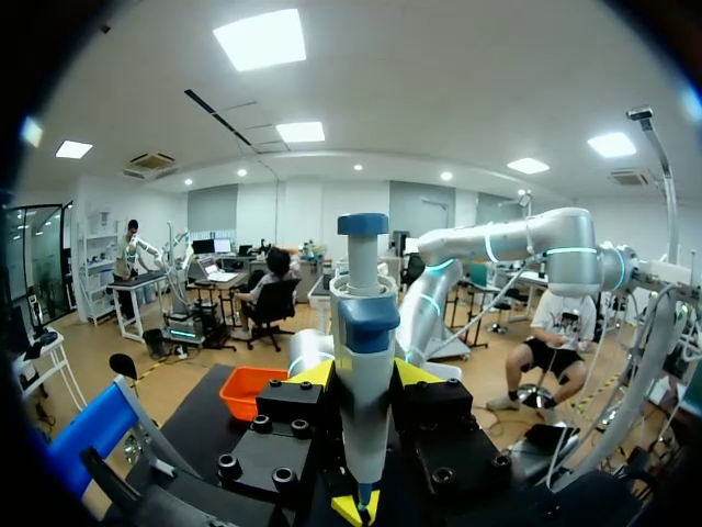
Query: How far does the spot at (523, 369) lie from the point of view of this shot? Measure in meters.
Result: 1.30 m
Query: Tell me how far into the scene the spot at (282, 354) sits, measured from the camera. Measure in meters.
Result: 2.27 m
Query: Is the spot at (534, 188) nearer than 3 m to the camera or not?
Result: no
Query: Give the depth of the spot at (199, 338) relative to the camera. Measure in meters.
Result: 2.07 m
Query: Please identify which of the spot at (214, 390) and the spot at (434, 147) is nearest the camera.
Result: the spot at (214, 390)
Query: Distance of the spot at (523, 323) from the lens? Measure in meters.
Result: 3.09 m
